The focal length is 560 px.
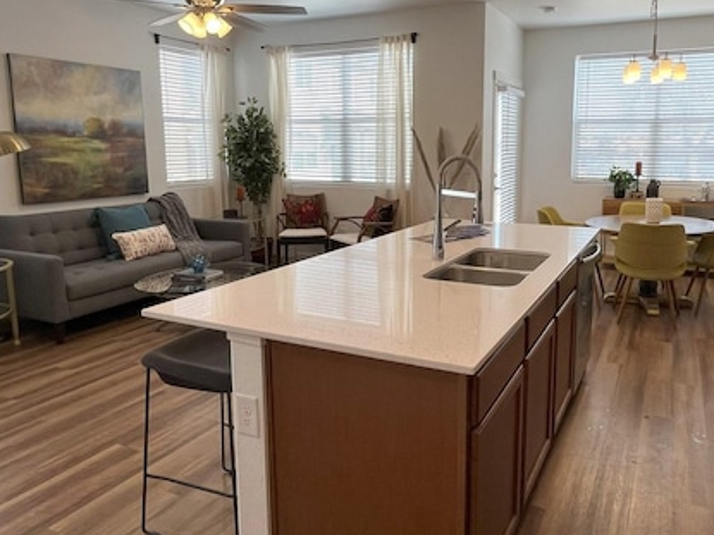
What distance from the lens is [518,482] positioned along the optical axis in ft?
6.54

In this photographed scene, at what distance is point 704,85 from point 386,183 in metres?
3.56

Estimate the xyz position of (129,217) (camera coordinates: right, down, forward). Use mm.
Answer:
(-1955, -453, 5163)

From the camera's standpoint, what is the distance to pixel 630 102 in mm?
5885

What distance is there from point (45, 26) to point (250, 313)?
429 cm

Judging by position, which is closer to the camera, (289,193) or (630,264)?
(630,264)

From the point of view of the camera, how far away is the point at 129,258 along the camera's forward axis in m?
4.89

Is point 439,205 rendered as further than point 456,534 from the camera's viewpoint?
Yes

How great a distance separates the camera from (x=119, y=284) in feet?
15.0

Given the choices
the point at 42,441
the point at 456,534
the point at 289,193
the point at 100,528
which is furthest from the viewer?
the point at 289,193

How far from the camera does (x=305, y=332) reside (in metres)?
1.61

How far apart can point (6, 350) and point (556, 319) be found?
3.80 metres

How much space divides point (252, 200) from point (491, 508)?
5290 millimetres

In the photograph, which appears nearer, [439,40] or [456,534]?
[456,534]

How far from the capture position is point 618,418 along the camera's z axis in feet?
9.52

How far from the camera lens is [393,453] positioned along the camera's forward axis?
1565 mm

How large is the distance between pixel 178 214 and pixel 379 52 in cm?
258

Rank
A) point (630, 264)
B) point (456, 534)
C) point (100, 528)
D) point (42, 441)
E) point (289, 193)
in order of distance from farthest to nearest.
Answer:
point (289, 193) → point (630, 264) → point (42, 441) → point (100, 528) → point (456, 534)

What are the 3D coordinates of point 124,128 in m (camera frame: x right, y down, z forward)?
(-2.15, -1.32, 5.47)

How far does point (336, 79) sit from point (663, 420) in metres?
4.75

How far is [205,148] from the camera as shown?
644 cm

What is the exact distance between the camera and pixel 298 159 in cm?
659

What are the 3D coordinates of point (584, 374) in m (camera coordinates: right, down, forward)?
(1.38, 0.64, 3.32)
